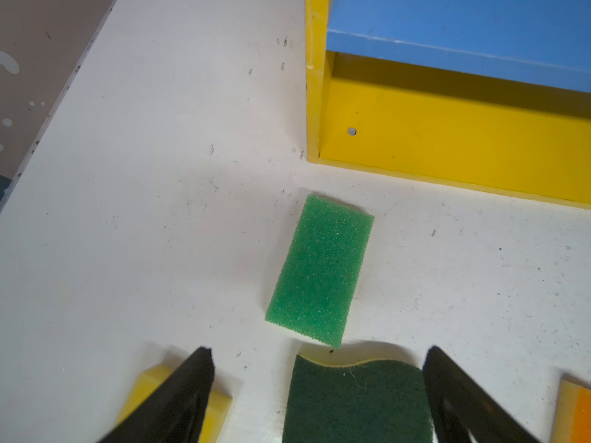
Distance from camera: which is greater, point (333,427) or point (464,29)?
point (333,427)
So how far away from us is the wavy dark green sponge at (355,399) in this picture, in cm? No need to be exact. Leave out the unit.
19
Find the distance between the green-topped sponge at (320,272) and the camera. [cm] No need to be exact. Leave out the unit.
22
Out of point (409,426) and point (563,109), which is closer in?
point (409,426)
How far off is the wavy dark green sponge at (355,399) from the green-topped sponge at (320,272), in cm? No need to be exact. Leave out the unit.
9
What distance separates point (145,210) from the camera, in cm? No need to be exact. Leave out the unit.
27
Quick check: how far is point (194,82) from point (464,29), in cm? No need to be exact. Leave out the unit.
28
